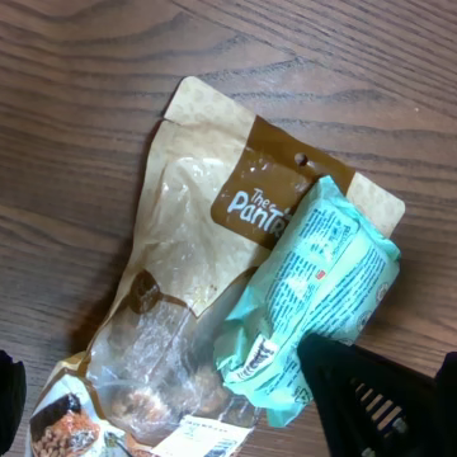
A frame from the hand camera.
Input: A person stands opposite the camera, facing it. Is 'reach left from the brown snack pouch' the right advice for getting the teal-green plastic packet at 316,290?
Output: yes
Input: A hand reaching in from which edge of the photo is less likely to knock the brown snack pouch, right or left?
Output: right
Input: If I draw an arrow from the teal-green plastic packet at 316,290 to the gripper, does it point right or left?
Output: left
